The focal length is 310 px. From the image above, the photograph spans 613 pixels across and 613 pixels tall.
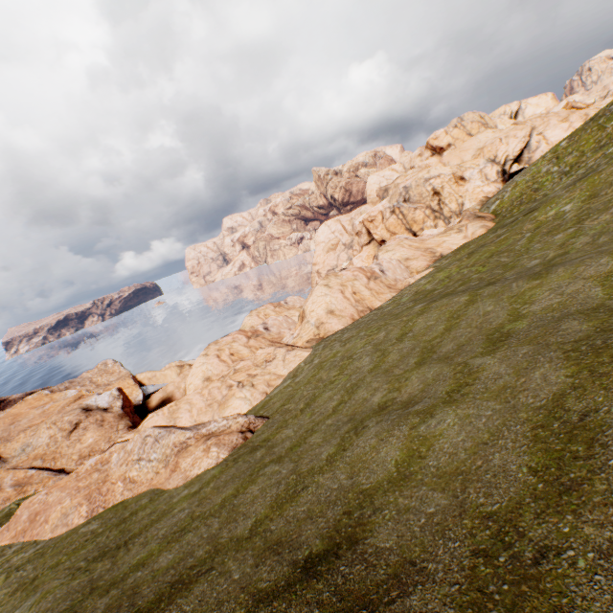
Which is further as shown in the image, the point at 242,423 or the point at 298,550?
the point at 242,423

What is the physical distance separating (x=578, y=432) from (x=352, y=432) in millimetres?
6953

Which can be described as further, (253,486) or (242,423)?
(242,423)

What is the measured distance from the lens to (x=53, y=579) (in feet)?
36.4

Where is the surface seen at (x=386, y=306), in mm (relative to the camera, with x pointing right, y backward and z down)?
(8240, -31578, -49)

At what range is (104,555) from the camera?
11.3 m

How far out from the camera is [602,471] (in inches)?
168

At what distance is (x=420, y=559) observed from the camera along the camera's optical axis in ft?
15.5

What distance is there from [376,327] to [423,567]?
18.3 meters

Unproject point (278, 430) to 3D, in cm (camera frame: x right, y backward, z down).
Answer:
(-149, -1617, 654)

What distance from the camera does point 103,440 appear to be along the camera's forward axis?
105 ft

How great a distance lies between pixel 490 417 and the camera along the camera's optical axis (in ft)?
23.9

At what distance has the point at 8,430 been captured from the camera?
39594mm

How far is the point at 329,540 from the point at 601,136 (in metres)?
61.1

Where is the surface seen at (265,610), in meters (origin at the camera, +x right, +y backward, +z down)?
(-0.64, -4.80, 4.77)

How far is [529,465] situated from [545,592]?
2.29m

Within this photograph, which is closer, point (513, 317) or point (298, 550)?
point (298, 550)

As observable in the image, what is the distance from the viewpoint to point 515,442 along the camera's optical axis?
19.9 ft

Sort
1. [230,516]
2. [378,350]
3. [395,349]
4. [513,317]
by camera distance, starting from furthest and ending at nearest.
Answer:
1. [378,350]
2. [395,349]
3. [513,317]
4. [230,516]

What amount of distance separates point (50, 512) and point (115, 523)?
734 cm

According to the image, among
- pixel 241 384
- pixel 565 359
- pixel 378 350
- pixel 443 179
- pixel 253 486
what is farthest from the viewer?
pixel 443 179

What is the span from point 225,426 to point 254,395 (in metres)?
5.93

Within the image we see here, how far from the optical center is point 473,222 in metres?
45.5
